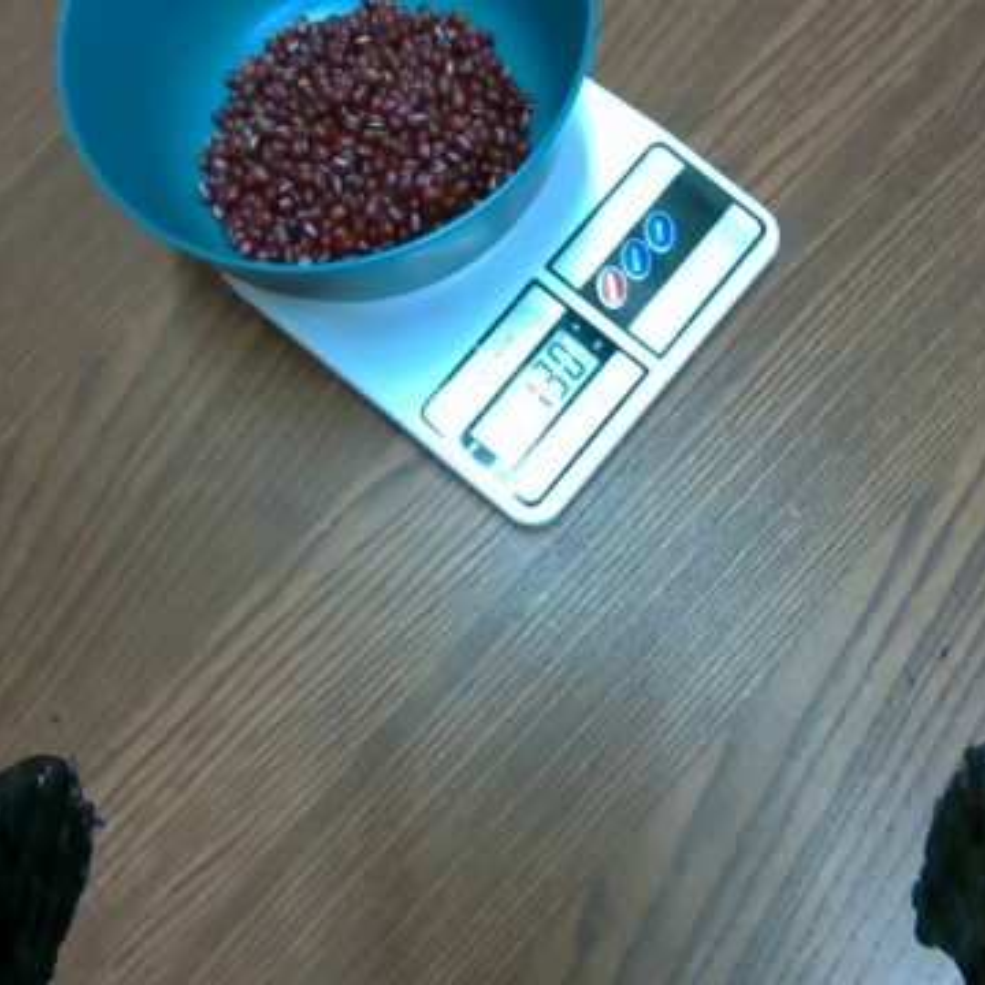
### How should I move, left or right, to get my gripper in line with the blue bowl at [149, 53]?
I'm going with left.

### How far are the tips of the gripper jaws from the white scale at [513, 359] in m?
It measures 0.246 m.

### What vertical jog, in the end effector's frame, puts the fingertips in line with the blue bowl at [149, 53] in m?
I'd say 0.075 m up.

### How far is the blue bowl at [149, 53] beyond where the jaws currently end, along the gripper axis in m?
Estimated 0.266 m.

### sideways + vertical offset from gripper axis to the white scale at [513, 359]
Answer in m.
It's 0.003 m left and 0.027 m down.

